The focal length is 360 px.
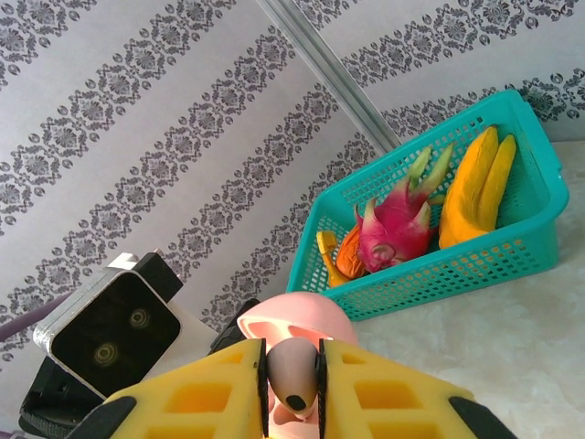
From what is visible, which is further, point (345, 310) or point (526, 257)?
point (345, 310)

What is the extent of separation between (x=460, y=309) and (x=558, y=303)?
3.95 inches

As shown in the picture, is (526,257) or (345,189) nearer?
(526,257)

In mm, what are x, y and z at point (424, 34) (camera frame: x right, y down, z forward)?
(189, -270, 510)

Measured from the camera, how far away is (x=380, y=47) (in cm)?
58.9

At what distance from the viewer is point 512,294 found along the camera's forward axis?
39.3 centimetres

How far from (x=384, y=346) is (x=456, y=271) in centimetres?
14.4

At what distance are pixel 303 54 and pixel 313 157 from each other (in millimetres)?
198

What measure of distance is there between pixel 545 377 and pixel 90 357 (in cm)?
36.7

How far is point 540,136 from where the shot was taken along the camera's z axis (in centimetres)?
37.0

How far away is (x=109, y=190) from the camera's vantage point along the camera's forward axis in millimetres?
599

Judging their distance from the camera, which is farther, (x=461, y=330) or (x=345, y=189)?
(x=345, y=189)

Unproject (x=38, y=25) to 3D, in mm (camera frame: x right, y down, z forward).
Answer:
(-377, -294, 529)

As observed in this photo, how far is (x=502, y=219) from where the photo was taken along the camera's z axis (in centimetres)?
46.0

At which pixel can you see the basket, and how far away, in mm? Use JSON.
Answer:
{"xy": [439, 269], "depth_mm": 393}

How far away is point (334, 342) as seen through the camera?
0.09m

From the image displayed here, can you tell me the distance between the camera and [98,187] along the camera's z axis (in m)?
0.59

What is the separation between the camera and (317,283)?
549mm
